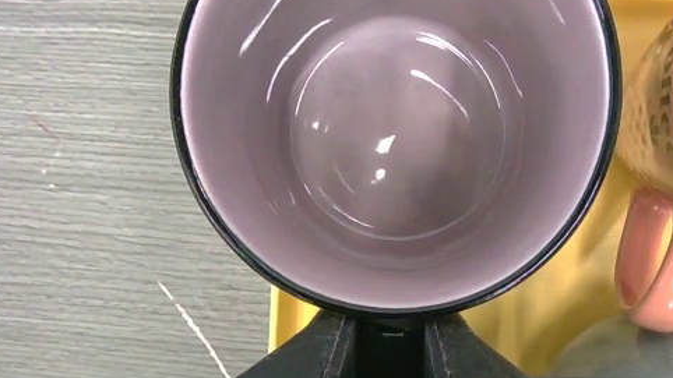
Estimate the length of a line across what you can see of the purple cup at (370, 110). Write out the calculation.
True size ≈ 8.7 cm
Edge pixels: (172, 110), (619, 110)
Apparent size = 619 − 172 = 447 px
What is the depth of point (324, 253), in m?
0.128
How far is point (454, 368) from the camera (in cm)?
9.0
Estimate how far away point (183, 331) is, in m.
0.218
